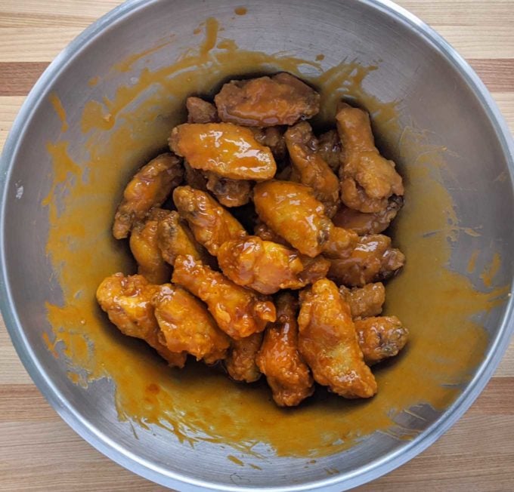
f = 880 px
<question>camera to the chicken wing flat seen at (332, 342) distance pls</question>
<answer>59.5 centimeters</answer>
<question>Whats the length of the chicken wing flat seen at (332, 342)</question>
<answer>8.0 centimeters</answer>
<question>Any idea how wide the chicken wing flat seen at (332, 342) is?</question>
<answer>3.9 centimeters</answer>
